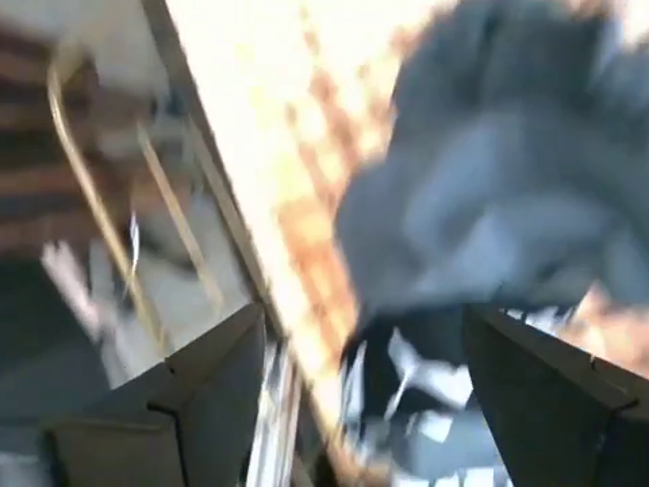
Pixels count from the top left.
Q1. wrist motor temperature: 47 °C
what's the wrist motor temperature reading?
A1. 47 °C

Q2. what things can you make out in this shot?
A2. grey cloth, black and white fabric, checked surface, gripper fingers

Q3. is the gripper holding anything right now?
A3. doesn't look like it, the jaws are open

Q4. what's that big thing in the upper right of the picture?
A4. a bunched-up dark grey cloth

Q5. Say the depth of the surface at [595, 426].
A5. 6.1 cm

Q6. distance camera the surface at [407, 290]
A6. 15.9 cm

